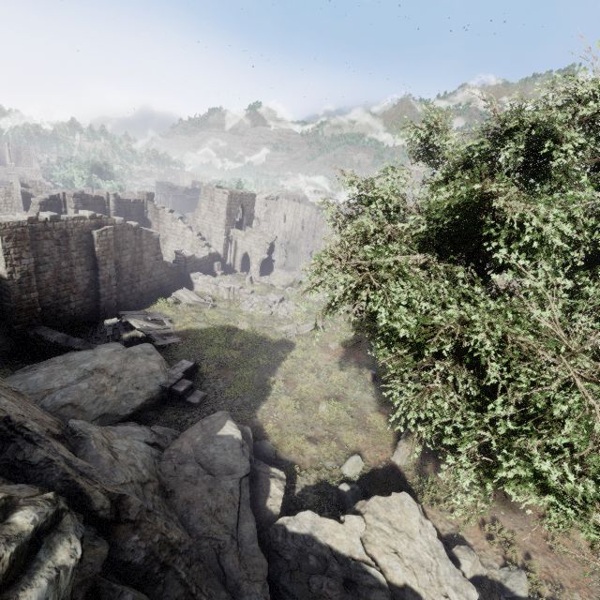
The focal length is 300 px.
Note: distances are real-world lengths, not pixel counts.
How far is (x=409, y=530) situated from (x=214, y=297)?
24.3 m

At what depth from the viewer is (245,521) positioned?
26.8 feet

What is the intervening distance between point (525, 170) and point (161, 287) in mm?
27060

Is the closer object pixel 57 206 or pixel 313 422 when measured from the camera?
pixel 313 422

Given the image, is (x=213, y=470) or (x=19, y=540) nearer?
(x=19, y=540)

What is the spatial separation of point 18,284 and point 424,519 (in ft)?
69.5

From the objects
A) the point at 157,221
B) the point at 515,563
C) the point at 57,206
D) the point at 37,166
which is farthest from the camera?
the point at 37,166

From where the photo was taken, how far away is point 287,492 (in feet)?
35.6

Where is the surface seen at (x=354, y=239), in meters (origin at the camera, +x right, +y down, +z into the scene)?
(1.59, -1.75, 8.68)

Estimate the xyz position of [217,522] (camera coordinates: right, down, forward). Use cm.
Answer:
(-219, 588, 793)

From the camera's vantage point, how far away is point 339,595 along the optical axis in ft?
22.7

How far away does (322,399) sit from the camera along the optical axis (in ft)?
52.7

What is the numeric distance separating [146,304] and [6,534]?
78.5 ft

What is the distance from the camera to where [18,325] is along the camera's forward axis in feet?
54.4

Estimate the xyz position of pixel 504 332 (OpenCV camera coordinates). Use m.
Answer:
(3.54, 0.56, 5.19)

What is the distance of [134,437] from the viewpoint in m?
10.9

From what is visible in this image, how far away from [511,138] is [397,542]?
1015 centimetres

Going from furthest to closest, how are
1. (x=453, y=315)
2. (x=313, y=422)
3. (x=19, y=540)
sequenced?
1. (x=313, y=422)
2. (x=453, y=315)
3. (x=19, y=540)

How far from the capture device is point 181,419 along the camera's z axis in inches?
538

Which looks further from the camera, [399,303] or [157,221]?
[157,221]

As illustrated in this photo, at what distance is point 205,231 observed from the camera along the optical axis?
1534 inches

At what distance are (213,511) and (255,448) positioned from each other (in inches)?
154

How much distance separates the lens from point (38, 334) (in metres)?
16.6
